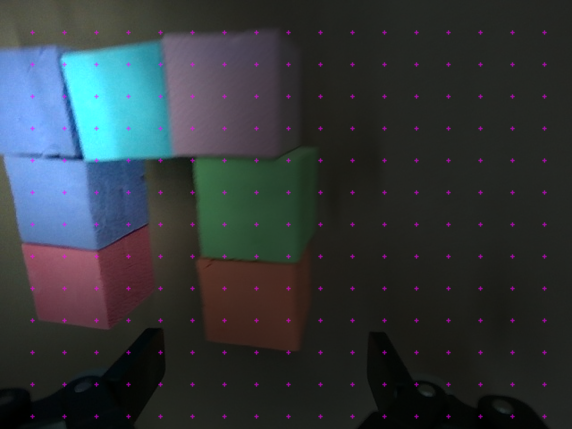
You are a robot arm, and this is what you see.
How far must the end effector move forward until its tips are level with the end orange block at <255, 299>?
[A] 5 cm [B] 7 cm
[A]
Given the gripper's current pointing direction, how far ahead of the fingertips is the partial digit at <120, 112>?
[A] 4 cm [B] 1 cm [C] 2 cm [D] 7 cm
[A]
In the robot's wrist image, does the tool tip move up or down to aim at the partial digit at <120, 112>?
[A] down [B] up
[B]
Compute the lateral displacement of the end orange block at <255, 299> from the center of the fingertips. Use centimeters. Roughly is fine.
Left by 1 cm
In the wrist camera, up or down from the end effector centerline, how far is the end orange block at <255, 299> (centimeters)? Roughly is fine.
Up by 1 cm
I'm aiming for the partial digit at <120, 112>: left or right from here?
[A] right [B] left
[B]
